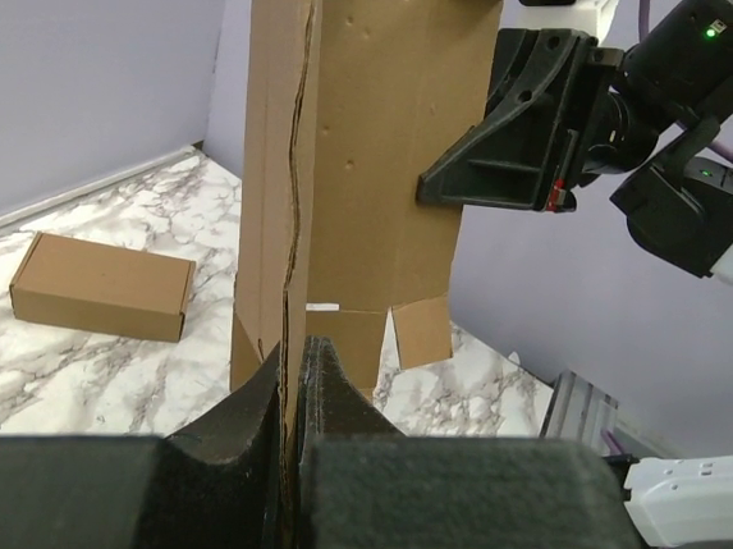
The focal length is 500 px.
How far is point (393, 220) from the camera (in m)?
0.278
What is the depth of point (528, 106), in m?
0.282
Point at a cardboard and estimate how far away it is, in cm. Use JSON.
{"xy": [407, 39], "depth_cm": 24.9}
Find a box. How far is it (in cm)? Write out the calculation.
Position in the image: (72, 284)
Edges: (15, 273), (187, 305)
Apparent size = sqrt((187 - 15)**2 + (305 - 273)**2) = 175 px
True size ~ 18.4 cm
Depth = focal length * true size / apparent size = 500 * 18.4 / 175 = 52.6 cm
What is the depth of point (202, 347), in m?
0.605
